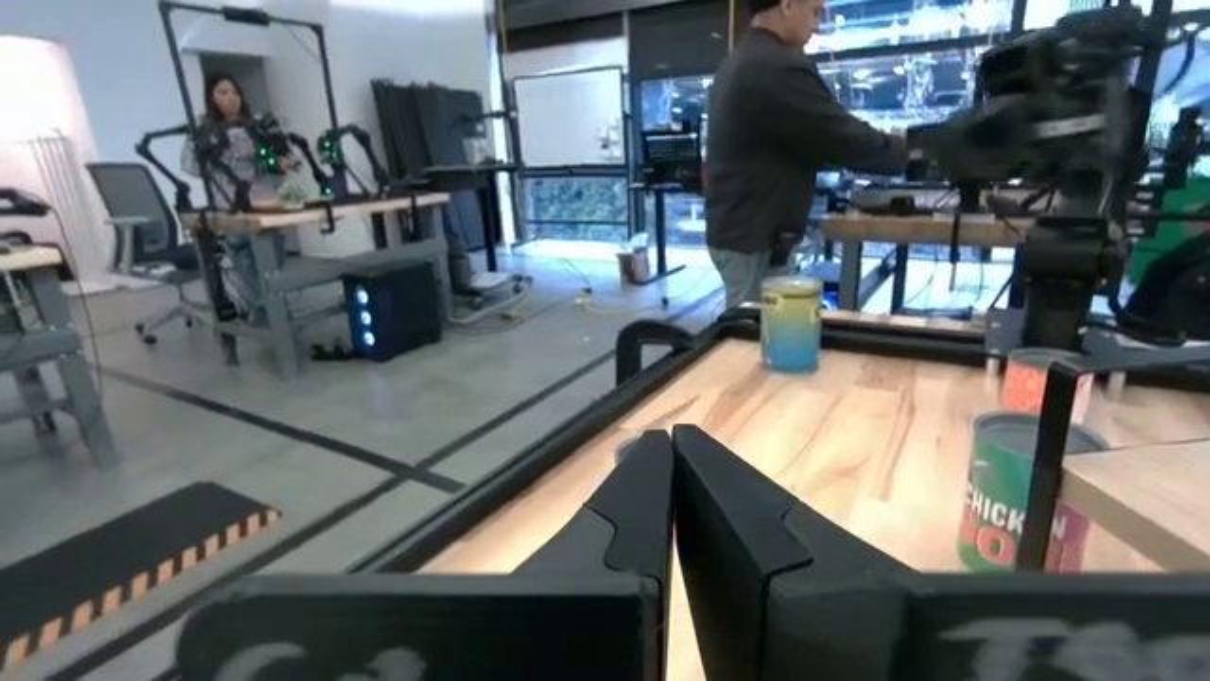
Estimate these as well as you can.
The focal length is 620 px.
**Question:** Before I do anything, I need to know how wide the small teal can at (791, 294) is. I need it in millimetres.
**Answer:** About 66 millimetres.

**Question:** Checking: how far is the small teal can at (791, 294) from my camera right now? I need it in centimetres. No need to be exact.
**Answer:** About 68 centimetres.

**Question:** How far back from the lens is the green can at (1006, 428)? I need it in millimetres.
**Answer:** About 364 millimetres.

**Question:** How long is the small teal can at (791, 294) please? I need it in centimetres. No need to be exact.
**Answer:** About 11 centimetres.

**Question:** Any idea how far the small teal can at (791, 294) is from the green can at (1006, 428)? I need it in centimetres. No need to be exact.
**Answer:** About 33 centimetres.

